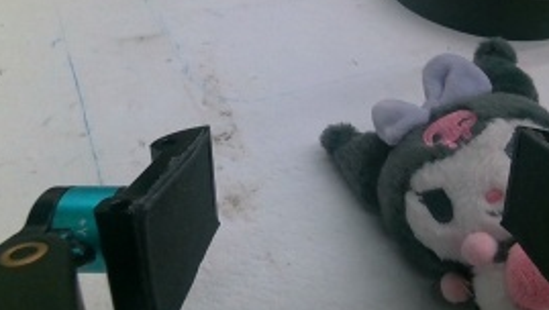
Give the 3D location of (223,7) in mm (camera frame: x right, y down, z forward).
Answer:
(-33, -99, 299)

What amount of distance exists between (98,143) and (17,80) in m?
0.070

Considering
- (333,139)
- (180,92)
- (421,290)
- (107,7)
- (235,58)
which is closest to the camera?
(421,290)

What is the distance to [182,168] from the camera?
0.084m

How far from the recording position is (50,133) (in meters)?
0.213

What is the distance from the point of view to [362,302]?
0.500 feet

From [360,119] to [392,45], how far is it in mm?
77

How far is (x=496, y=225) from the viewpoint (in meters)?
0.127

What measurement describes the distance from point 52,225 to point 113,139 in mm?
136

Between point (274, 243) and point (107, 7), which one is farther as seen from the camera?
point (107, 7)

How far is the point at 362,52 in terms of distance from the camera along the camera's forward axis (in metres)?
0.264

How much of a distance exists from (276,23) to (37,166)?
161 millimetres

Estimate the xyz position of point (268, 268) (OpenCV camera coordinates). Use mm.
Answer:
(-2, 41, 163)

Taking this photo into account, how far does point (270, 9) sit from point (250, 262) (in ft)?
0.633

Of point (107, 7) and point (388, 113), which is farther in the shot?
point (107, 7)

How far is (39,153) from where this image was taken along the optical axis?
8.02 inches

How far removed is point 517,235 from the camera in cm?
9.2

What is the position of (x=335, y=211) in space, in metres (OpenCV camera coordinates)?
(0.025, 0.023, 0.180)

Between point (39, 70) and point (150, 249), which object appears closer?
point (150, 249)

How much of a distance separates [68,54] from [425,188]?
212mm

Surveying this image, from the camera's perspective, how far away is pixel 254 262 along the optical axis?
164 mm

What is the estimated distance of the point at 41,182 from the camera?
0.630 ft

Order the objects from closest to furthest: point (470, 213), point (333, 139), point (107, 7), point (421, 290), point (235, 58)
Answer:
point (470, 213) < point (421, 290) < point (333, 139) < point (235, 58) < point (107, 7)
